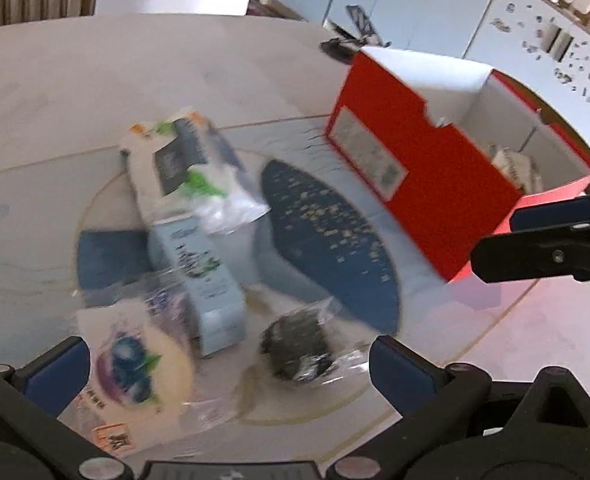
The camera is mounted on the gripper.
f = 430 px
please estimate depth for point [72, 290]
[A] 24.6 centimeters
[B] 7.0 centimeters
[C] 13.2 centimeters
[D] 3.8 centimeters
A
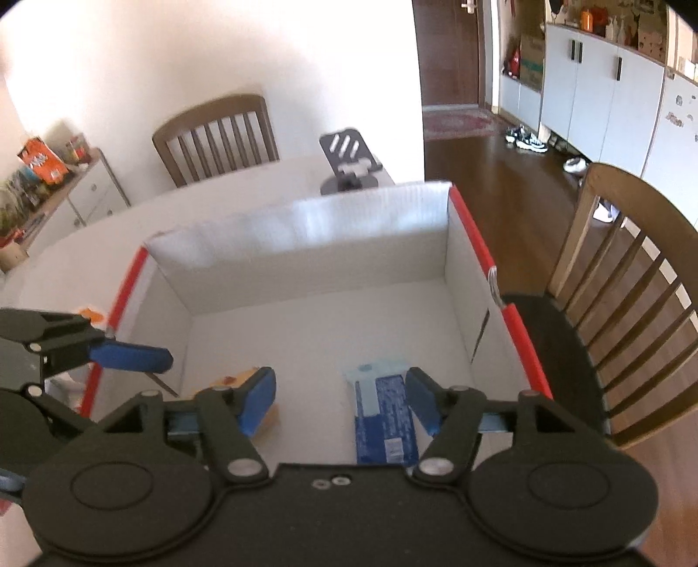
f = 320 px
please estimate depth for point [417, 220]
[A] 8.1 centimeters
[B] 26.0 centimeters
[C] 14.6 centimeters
B
